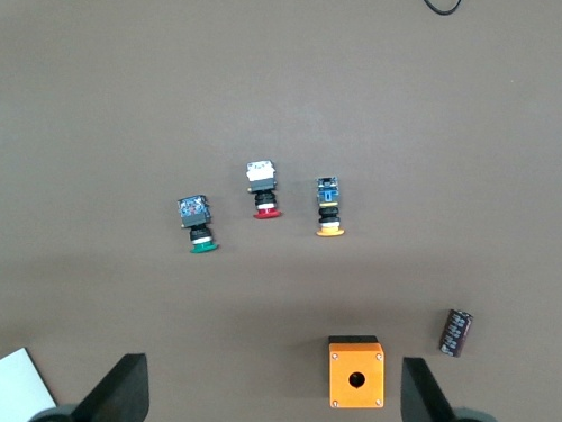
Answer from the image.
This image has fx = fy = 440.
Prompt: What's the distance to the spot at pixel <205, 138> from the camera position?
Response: About 24.9 inches

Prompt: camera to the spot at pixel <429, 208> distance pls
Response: About 24.2 inches

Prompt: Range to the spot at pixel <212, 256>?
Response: About 25.3 inches

